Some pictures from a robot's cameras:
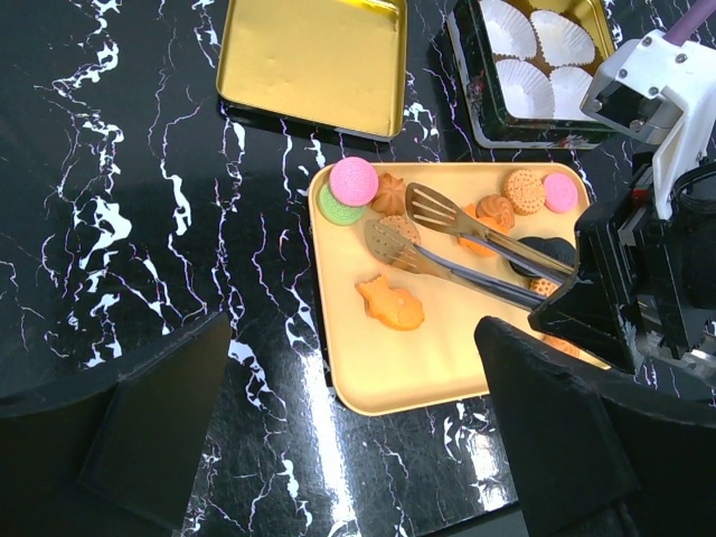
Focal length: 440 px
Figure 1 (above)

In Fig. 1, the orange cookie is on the right.
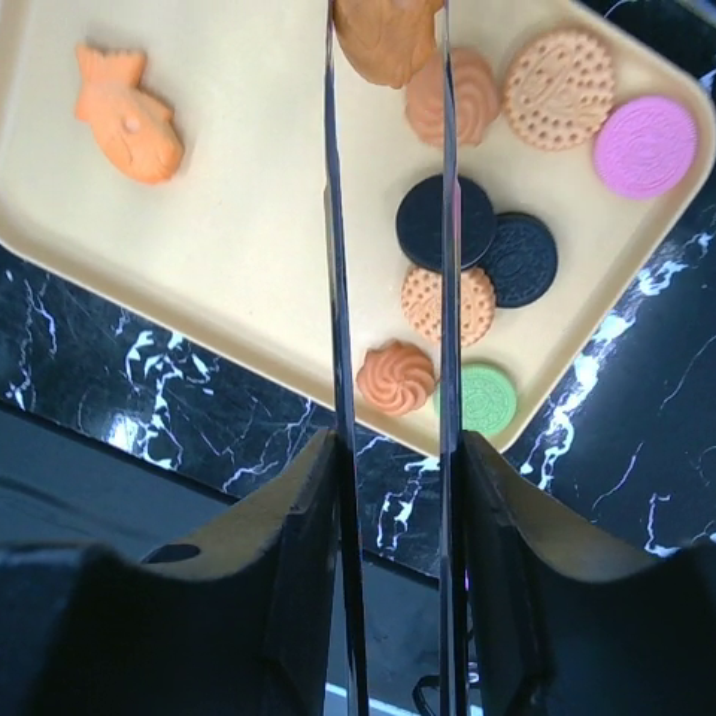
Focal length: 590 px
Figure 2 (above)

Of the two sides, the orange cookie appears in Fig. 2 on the right.
